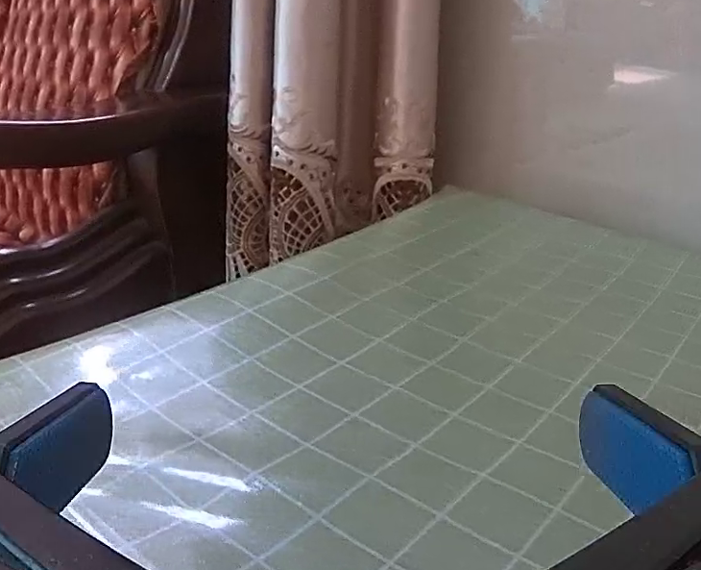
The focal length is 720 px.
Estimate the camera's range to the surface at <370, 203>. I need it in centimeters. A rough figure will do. Approx. 71 cm.
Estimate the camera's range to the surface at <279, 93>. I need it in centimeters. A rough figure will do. Approx. 65 cm.
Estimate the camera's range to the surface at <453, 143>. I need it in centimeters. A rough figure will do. Approx. 72 cm.
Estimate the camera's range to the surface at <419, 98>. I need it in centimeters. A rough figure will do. Approx. 67 cm.
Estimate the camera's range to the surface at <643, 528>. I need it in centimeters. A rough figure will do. Approx. 7 cm.
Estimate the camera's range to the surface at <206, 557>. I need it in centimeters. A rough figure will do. Approx. 25 cm.
